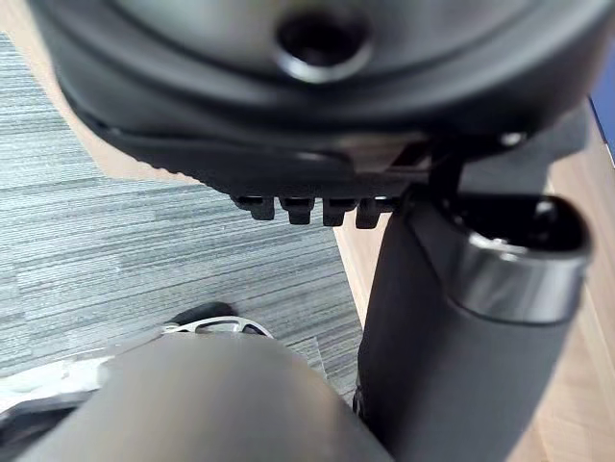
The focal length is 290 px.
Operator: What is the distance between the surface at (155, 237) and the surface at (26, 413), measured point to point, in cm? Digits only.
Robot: 41.2
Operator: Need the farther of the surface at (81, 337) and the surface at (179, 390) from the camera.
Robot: surface at (81, 337)
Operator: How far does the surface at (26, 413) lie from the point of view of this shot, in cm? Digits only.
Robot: 19.4
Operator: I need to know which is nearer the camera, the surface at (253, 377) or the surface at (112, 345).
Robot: surface at (253, 377)
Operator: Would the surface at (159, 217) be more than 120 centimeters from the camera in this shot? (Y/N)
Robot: N.
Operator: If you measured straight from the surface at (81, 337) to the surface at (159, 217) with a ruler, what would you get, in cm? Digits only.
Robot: 25.1
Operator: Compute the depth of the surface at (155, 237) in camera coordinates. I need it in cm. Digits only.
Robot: 56.5
